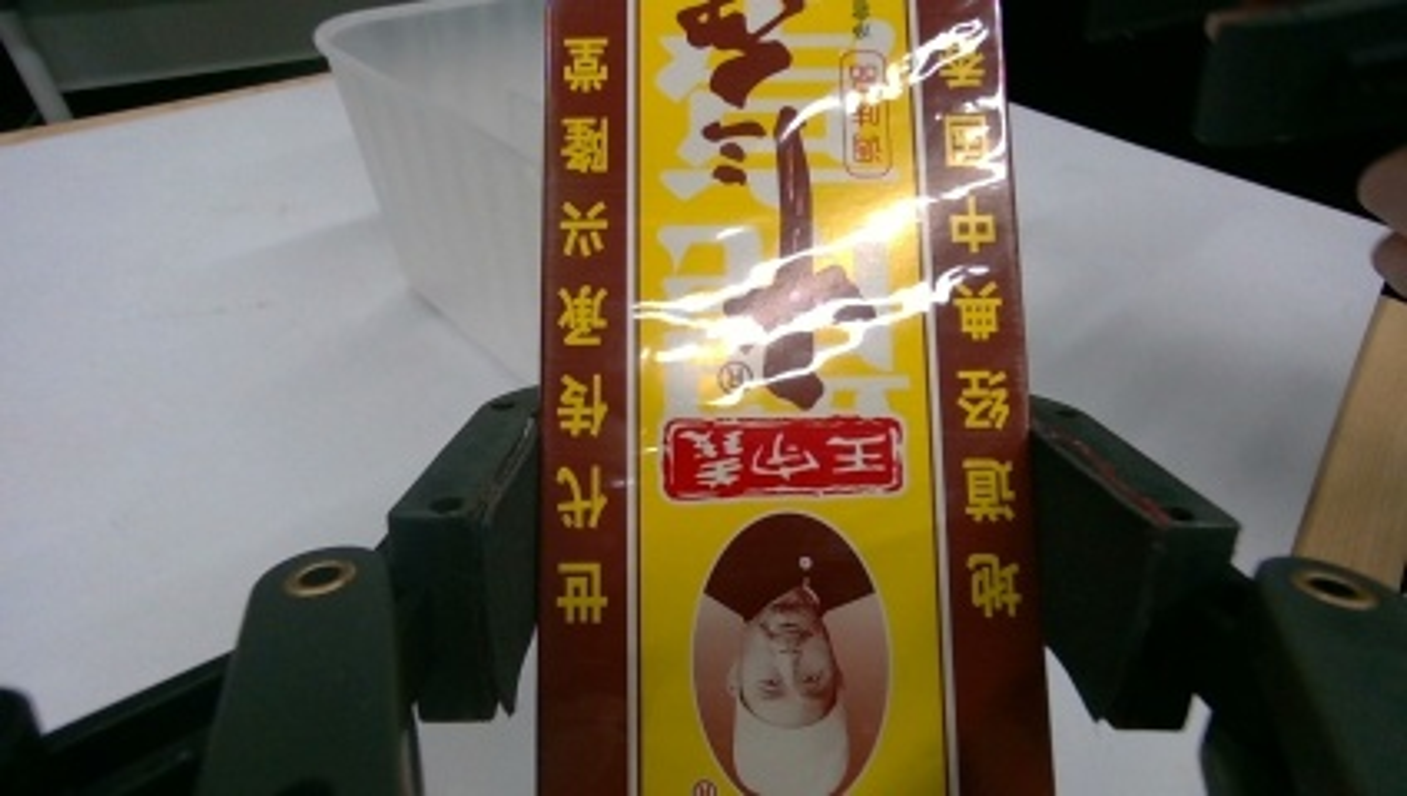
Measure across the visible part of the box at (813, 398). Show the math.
True size ≈ 5.5 cm
Edge pixels: (545, 398), (1027, 398)
Apparent size = 1027 − 545 = 482 px
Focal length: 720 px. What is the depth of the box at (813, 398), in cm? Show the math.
Depth = focal length × true size ÷ apparent size = 720 × 5.5 ÷ 482 = 8.2 cm
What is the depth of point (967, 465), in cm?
8.0
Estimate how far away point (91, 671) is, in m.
0.166
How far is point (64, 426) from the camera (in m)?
0.216
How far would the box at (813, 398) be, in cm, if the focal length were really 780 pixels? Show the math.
Depth = focal length × true size ÷ apparent size = 780 × 5.5 ÷ 482 = 8.9 cm
